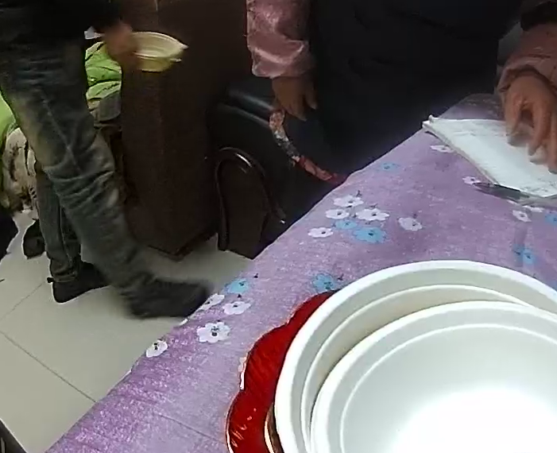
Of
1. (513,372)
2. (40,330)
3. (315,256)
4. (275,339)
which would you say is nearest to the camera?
(513,372)

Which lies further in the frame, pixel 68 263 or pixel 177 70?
pixel 68 263

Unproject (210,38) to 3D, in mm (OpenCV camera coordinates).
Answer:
(-207, -548, 1343)

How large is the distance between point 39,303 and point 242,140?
0.852 meters

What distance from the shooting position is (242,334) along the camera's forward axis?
0.316 meters

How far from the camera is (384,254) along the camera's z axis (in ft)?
1.279

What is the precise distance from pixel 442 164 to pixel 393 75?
0.357 m

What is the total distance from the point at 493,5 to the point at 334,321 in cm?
68.5

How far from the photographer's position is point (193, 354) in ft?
1.005

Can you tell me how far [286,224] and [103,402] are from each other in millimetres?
1211

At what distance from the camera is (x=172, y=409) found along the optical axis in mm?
269

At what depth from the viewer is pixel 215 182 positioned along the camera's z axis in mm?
1578

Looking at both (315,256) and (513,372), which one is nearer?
(513,372)

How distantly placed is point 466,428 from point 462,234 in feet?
0.890

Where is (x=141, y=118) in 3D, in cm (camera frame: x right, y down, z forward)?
(-39.9, -32.2, 137.1)

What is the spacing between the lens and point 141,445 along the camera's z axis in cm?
24.8

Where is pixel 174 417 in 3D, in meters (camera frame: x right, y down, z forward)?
(-0.063, 0.107, 0.264)

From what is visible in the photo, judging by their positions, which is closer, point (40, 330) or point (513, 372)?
point (513, 372)

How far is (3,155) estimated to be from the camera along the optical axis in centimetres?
181.7

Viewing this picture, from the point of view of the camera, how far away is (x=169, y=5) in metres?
1.174

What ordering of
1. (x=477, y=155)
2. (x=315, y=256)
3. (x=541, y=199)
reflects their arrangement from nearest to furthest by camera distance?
(x=315, y=256)
(x=541, y=199)
(x=477, y=155)

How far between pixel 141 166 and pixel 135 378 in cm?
125.2

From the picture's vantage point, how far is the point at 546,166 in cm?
55.0
